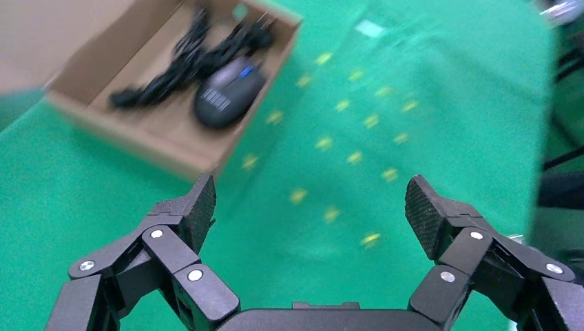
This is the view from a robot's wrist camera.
Operator: How far does the camera sit from the spot at 366,296? Round it. Use a full sentence.
Robot: In camera coordinates, the spot at 366,296 has a depth of 0.32 m.
Operator: How much distance separates the camera from the spot at 195,51? Round it. Use a full sentence.
Robot: The spot at 195,51 is at a depth of 0.36 m.
Operator: I want the one farther from the camera, the spot at 215,256 or the spot at 335,180. Use a full sentence.
Robot: Ranking the spot at 215,256 and the spot at 335,180 by depth, the farther comes out as the spot at 335,180.
Operator: Given 0.2 m, is the spot at 15,283 nearer the camera than that? (yes/no)
Robot: no
Operator: Quick one: depth of the spot at 46,251? Round it. Use a full sentence.
Robot: In camera coordinates, the spot at 46,251 has a depth of 0.28 m.
Operator: Checking: how far is the spot at 116,38 from my camera right now? Round it. Use a full sentence.
Robot: From the viewpoint of this photo, the spot at 116,38 is 0.32 m away.
